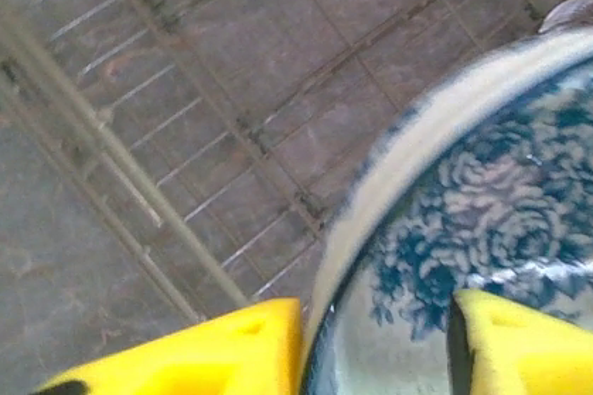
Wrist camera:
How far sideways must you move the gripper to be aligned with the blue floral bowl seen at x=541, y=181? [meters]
Right 0.039 meters.
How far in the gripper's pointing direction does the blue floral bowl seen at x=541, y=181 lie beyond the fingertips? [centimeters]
Roughly 4.5 centimeters.
